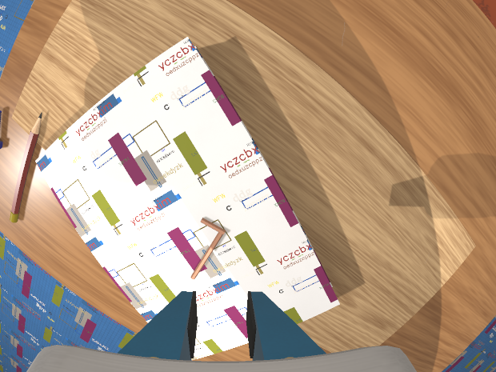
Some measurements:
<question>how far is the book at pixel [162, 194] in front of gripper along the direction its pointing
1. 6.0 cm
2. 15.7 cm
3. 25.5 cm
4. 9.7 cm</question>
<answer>4. 9.7 cm</answer>
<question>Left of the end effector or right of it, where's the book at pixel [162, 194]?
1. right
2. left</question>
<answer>2. left</answer>
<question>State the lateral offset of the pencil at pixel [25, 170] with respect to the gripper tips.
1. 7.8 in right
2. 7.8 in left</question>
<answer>2. 7.8 in left</answer>
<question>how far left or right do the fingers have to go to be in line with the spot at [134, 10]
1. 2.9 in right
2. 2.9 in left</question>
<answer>2. 2.9 in left</answer>
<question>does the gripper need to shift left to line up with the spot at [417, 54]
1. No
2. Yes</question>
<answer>1. No</answer>
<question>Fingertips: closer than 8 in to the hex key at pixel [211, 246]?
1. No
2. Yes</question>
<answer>2. Yes</answer>
